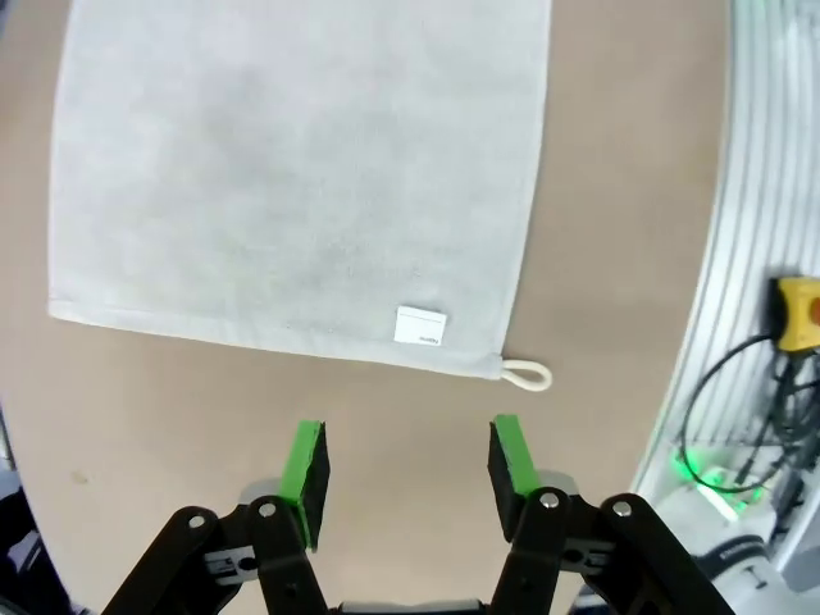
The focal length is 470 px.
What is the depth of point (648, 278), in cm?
29.2
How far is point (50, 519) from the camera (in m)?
0.37
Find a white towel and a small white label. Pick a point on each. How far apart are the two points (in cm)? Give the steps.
White towel: at (283, 173), depth ~ 27.7 cm
Small white label: at (417, 326), depth ~ 30.3 cm
Offset across the image ~ 12.8 cm
Depth offset = 30.3 - 27.7 = 2.6 cm
Total distance = sqrt(offset across the image**2 + depth offset**2) = sqrt(12.8**2 + 2.6**2) = 13.1 cm
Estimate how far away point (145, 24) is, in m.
0.24
